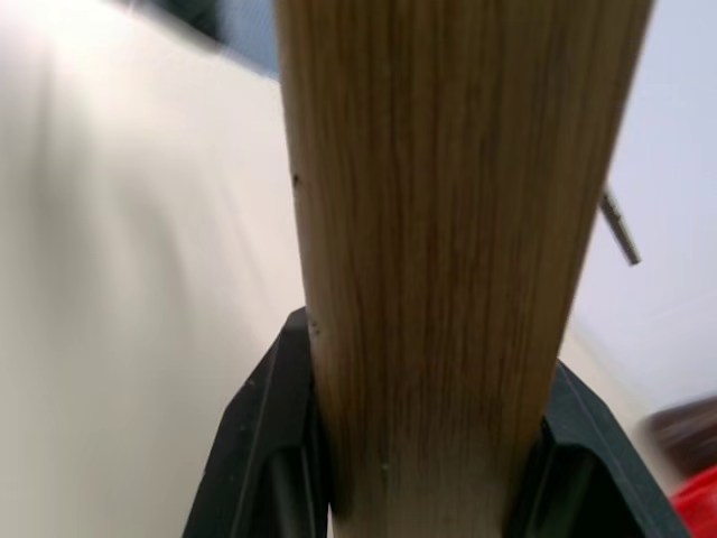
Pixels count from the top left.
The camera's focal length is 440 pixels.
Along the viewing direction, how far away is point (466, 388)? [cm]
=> 5.6 cm
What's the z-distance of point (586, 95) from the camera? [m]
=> 0.044 m
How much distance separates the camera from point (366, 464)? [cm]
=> 6.3 cm
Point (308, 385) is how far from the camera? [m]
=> 0.064 m
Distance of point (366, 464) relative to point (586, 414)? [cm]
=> 3.1 cm
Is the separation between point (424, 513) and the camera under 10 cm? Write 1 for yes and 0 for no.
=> 1
